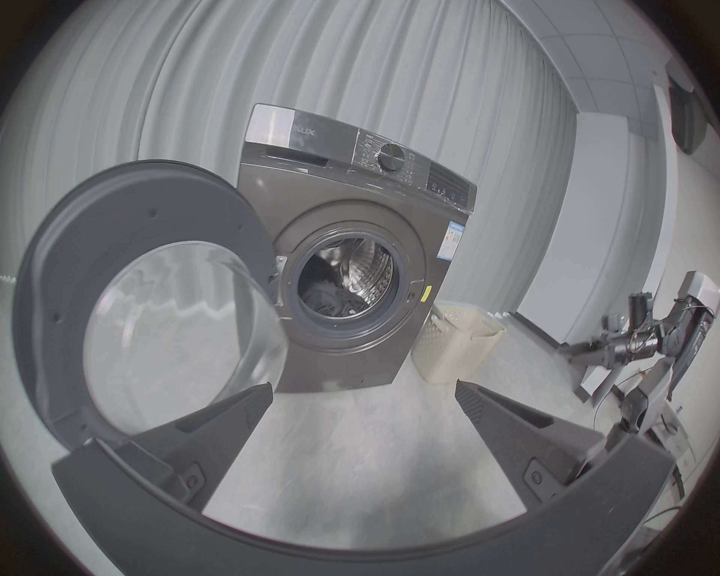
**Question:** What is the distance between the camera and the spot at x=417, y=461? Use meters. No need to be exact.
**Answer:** 0.52 meters

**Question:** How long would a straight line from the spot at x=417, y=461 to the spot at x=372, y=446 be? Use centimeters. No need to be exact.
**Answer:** 17 centimeters

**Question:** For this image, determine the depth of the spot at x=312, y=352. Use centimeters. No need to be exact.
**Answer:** 58 centimeters

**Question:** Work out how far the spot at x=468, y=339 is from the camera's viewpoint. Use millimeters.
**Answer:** 752 millimeters

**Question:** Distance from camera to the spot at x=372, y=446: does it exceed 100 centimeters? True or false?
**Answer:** false

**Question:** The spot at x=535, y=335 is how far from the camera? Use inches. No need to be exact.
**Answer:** 70 inches

